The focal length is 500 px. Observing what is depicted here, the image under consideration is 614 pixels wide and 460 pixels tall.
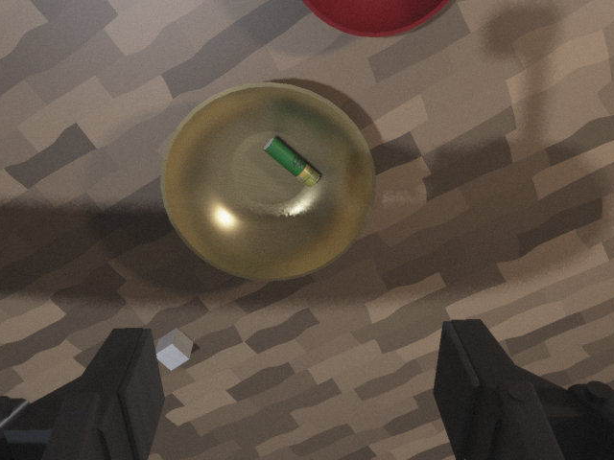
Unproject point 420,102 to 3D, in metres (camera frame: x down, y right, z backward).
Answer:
(-0.103, 0.092, -0.404)

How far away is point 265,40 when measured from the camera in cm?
37.7

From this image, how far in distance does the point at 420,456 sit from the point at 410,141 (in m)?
0.40

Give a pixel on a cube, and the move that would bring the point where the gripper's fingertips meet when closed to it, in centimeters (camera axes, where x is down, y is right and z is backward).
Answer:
[174,349], offset (8.4, -12.7, -35.8)

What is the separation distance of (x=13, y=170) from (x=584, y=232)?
51.1 centimetres

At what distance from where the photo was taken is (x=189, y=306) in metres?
0.49

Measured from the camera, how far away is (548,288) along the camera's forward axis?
1.626 ft

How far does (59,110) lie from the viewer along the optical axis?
39.4 centimetres

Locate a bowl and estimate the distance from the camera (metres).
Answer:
(257, 193), 0.431 metres

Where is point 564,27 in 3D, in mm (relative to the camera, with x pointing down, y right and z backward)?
(-154, 195, -382)

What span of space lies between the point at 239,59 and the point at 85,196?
0.18 metres

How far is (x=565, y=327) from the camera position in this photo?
519mm

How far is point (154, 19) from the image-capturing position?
14.42 inches

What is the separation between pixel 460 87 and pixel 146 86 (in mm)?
249

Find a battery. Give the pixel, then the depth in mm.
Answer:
(291,162), 403 mm

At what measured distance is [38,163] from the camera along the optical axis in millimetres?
414

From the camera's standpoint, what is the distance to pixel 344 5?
355mm
